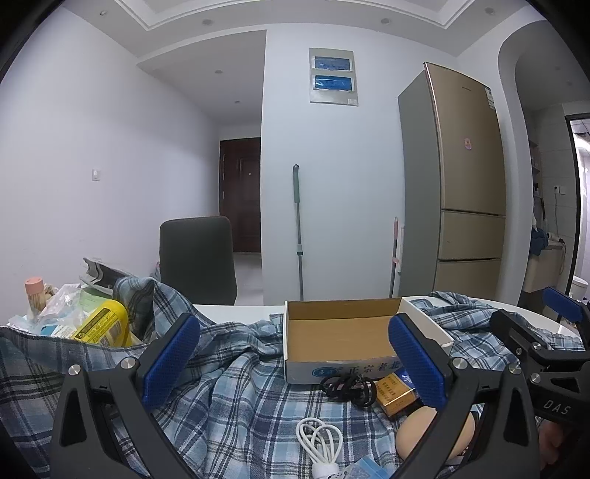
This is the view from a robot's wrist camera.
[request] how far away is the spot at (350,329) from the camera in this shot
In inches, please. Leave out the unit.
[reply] 15.2
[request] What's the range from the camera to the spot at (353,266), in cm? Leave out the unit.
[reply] 147.1
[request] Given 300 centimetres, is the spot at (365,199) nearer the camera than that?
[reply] Yes.
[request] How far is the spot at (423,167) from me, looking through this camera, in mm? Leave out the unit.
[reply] 1057
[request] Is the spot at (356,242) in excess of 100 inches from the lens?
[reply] No.
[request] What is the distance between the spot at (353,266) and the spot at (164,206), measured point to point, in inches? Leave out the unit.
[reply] 82.7
